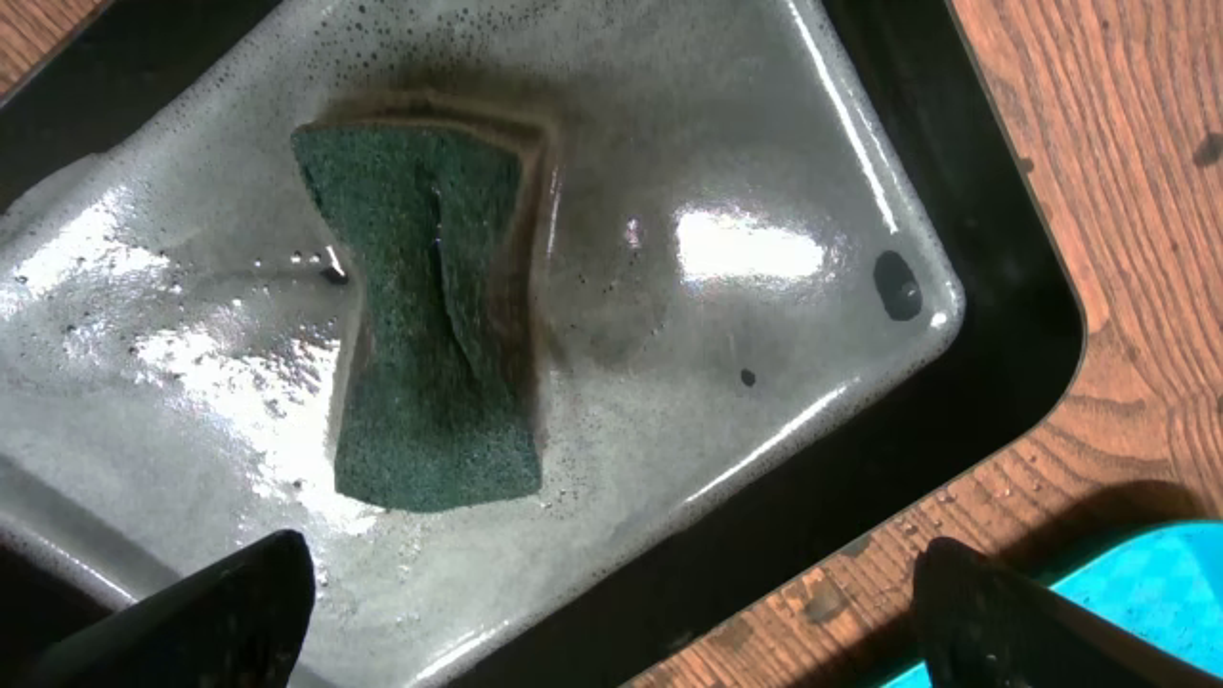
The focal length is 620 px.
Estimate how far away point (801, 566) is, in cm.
16.3
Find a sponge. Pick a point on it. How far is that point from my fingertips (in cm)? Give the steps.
Where the fingertips would meet: at (607, 565), depth ≈ 9.5 cm
Sponge: at (413, 182), depth ≈ 12.6 cm
Forward = object depth − fingertip depth = 12.6 − 9.5 = 3.1 cm
Right of the fingertips ≈ -3.9 cm
Down from the fingertips ≈ -6.7 cm
Total distance = √(forward² + right² + down²) = √(3.1² + (-3.9)² + (-6.7)²) = 8.3 cm
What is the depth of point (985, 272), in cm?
16.2
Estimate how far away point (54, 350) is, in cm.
15.6
